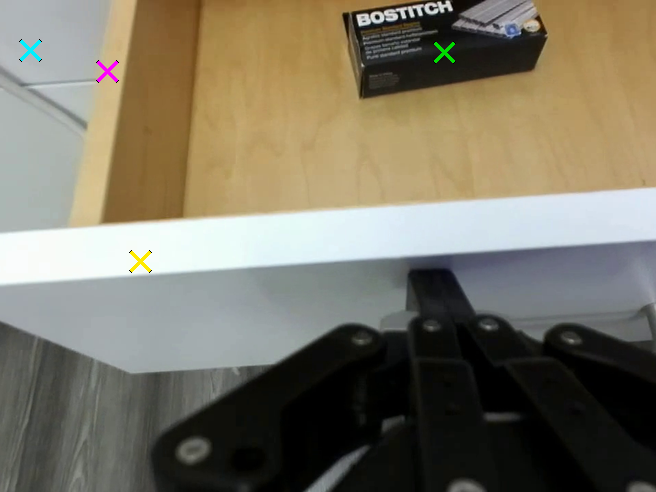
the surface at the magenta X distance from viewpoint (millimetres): 240
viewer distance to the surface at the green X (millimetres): 289
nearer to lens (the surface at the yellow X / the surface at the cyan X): surface at the yellow X
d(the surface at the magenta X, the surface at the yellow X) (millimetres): 126
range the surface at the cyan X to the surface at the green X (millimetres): 305
